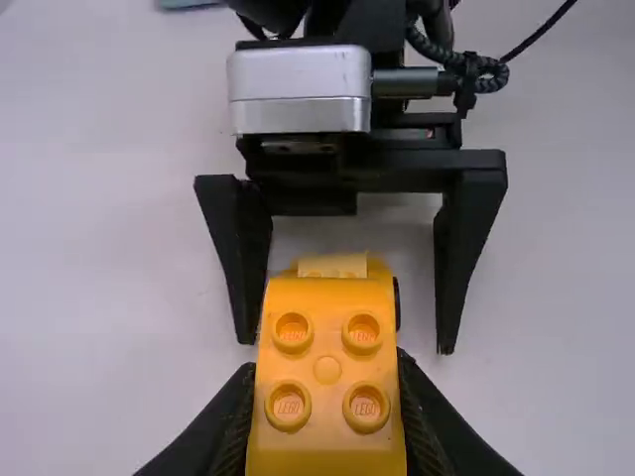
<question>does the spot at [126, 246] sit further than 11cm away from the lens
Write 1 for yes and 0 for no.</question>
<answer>1</answer>
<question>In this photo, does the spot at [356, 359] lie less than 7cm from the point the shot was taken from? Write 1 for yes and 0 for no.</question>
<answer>0</answer>
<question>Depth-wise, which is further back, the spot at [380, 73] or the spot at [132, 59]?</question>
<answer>The spot at [132, 59].</answer>
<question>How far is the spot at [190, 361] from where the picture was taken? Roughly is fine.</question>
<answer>20cm.</answer>
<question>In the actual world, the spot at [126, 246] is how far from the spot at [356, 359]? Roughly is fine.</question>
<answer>21cm.</answer>
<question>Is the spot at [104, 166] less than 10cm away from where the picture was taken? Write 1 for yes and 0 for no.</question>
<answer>0</answer>
